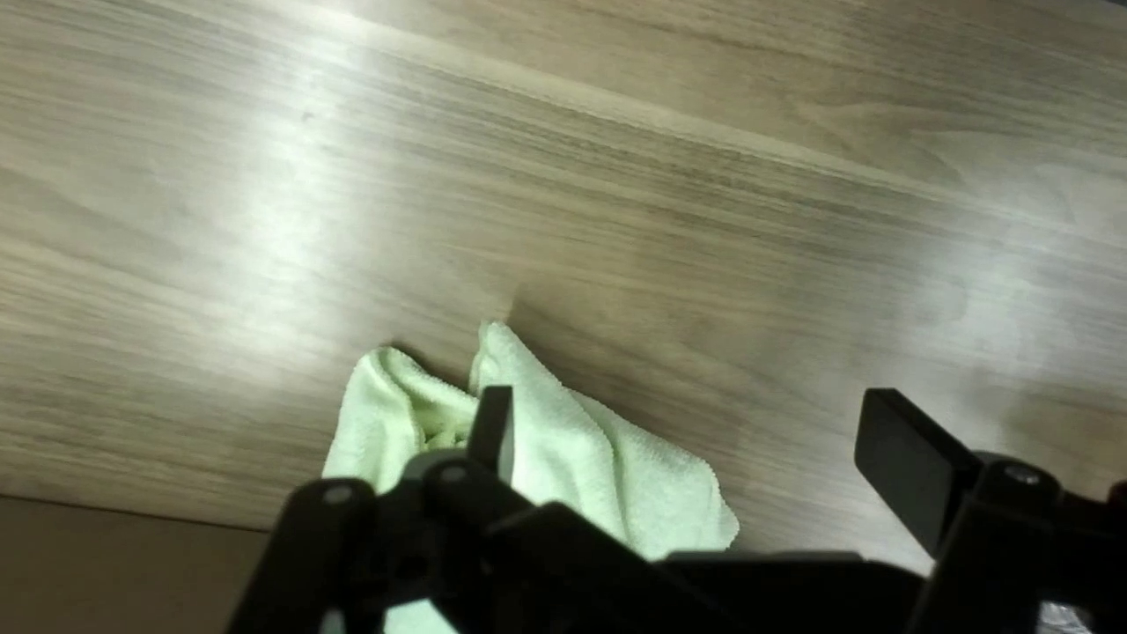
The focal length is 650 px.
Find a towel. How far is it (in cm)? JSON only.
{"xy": [592, 463], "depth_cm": 26.9}
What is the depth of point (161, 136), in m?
0.30
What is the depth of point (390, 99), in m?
0.30
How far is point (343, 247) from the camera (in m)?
0.31
